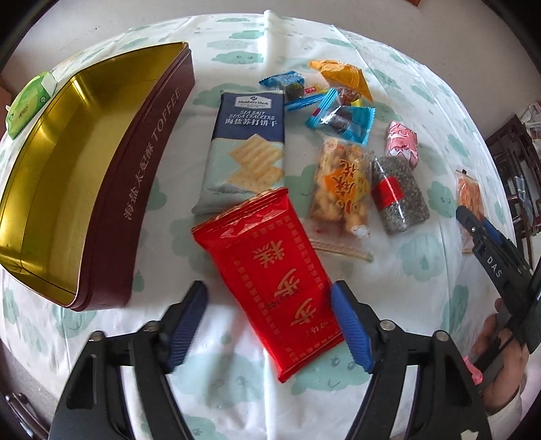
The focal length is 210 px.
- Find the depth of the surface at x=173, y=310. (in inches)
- The surface at x=173, y=310 sits about 3.2 in away.
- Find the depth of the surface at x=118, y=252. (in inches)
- The surface at x=118, y=252 sits about 3.9 in away.
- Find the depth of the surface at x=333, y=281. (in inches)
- The surface at x=333, y=281 sits about 5.2 in away.
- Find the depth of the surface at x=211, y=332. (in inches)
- The surface at x=211, y=332 sits about 4.5 in away.
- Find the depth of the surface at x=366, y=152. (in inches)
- The surface at x=366, y=152 sits about 5.6 in away.
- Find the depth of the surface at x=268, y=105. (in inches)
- The surface at x=268, y=105 sits about 5.8 in away.
